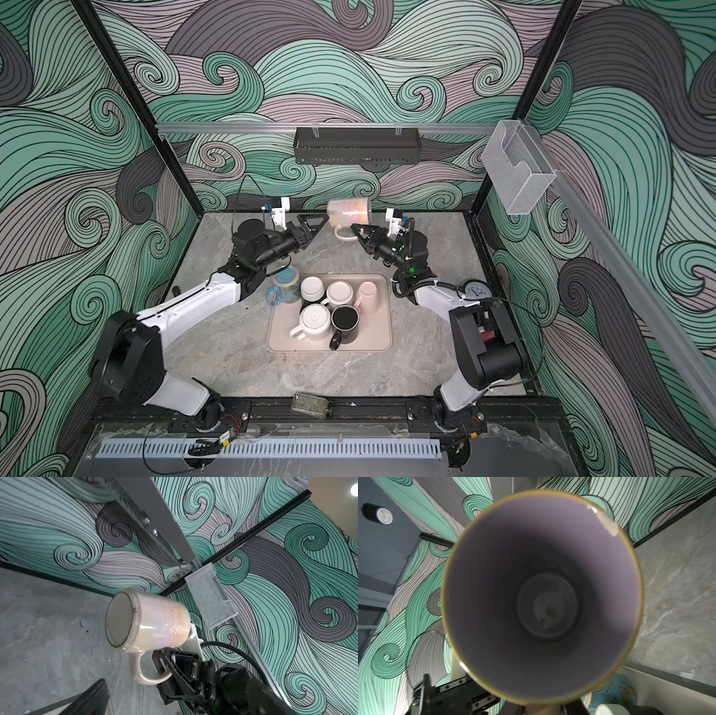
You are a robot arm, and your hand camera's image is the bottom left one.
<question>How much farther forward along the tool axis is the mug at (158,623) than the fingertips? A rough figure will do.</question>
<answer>10 cm</answer>
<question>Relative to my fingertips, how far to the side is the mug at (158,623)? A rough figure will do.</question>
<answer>left: 2 cm</answer>
